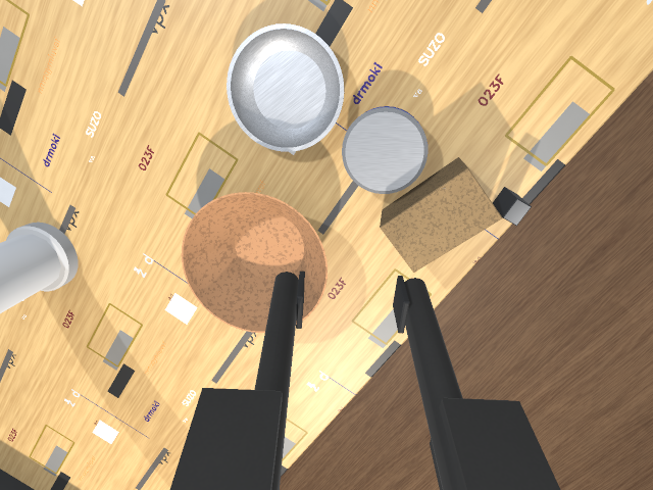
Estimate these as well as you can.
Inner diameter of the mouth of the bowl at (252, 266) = 15.6 cm
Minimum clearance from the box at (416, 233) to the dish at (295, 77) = 10.0 cm
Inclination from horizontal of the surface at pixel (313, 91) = 0 degrees
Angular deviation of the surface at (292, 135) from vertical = 54 degrees
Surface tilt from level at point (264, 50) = 36 degrees
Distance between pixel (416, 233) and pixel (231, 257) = 22.6 cm
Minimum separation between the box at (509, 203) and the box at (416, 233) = 0.4 cm
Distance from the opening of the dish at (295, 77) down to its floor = 2.1 cm
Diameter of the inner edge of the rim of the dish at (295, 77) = 11.2 cm
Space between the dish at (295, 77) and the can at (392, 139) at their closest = 1.4 cm
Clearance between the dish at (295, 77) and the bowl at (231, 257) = 5.1 cm
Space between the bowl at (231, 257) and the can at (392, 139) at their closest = 6.3 cm
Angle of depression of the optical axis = 68 degrees
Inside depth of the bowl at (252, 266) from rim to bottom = 6.1 cm
